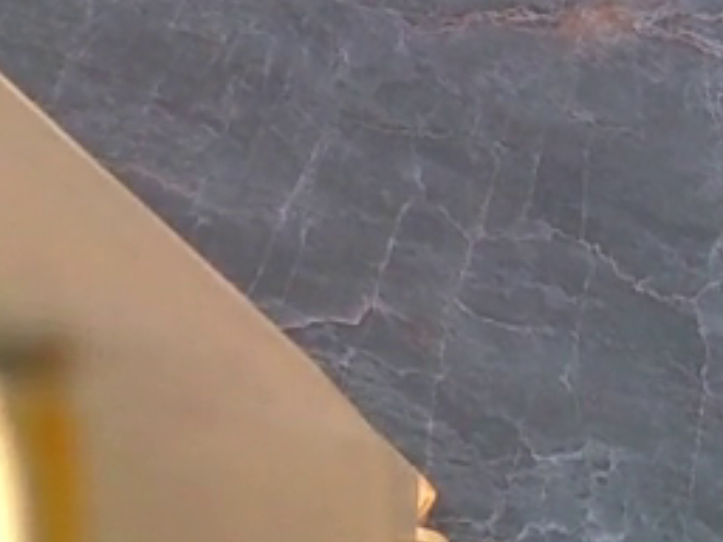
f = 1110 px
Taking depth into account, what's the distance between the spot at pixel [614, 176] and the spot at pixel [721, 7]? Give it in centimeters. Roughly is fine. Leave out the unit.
4

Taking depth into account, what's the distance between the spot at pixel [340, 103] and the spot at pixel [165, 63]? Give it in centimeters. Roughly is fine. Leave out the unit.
4

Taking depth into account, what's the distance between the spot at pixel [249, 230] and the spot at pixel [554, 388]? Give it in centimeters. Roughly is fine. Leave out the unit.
6

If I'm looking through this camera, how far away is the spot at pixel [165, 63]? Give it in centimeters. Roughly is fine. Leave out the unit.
23

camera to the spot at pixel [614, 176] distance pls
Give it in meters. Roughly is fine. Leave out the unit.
0.20

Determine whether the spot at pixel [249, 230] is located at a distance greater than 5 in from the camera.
yes

